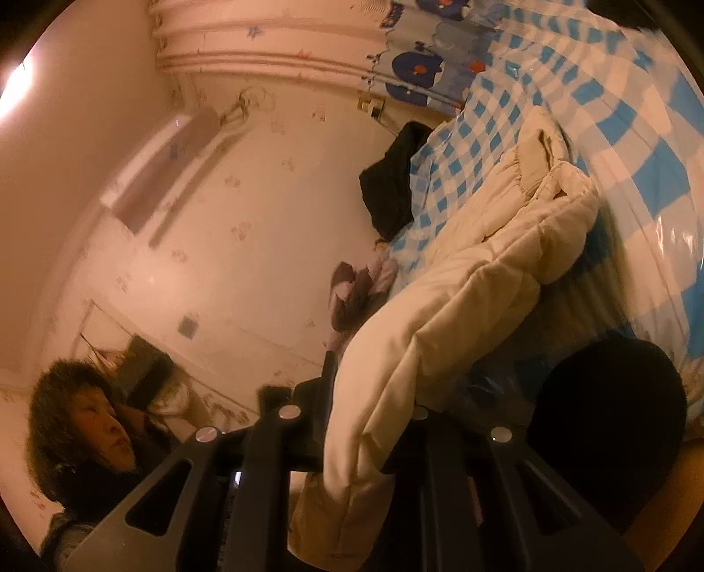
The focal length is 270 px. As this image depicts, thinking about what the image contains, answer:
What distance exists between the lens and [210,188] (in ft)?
4.30

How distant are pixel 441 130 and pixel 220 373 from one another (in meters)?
1.35

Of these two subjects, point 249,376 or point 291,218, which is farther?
point 291,218

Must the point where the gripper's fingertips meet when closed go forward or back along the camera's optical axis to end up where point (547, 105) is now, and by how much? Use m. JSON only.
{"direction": "forward", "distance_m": 0.199}

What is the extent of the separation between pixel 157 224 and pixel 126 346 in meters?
0.68

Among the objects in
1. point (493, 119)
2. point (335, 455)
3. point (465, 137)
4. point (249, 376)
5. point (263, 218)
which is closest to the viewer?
point (335, 455)

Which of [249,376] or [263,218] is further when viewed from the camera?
[263,218]

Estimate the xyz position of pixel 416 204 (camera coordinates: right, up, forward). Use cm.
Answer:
(26.5, 39.5, 109.9)

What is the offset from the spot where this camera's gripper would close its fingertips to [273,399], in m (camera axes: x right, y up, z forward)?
(-0.170, -0.176, 0.395)

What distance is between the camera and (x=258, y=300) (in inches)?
45.41

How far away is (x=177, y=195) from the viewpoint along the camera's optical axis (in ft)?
4.13

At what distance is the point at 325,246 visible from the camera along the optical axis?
127.0 cm

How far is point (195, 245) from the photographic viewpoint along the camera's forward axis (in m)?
1.19

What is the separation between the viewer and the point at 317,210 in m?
1.33

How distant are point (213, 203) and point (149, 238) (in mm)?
413

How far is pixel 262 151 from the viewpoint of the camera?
1.45 m

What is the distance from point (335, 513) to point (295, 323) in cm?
109.5

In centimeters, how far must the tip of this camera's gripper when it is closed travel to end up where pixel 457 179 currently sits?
90.0

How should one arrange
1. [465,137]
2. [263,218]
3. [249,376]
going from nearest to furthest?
[465,137] < [249,376] < [263,218]

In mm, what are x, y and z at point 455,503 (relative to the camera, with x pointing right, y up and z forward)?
(23, -47, 46)

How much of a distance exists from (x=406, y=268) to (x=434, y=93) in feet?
2.79

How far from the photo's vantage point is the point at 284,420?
8.1 cm

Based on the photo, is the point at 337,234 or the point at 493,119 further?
the point at 337,234

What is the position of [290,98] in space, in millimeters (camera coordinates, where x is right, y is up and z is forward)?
(-409, 1257, 1365)

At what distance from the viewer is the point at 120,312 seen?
3.324 feet

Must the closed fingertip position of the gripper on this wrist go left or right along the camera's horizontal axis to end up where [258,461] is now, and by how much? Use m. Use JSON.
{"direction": "left", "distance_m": 0.027}

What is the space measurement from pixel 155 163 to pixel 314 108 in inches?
39.52
